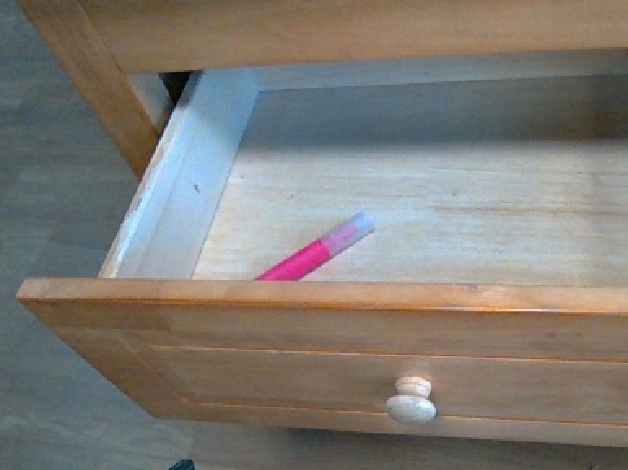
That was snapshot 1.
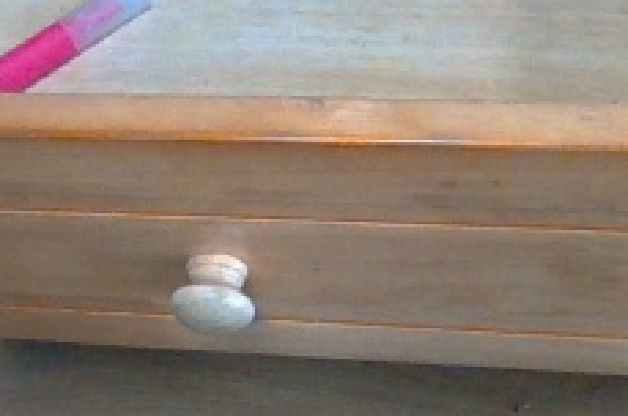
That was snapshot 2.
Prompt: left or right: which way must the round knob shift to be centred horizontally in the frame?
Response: right

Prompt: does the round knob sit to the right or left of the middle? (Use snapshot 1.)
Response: right

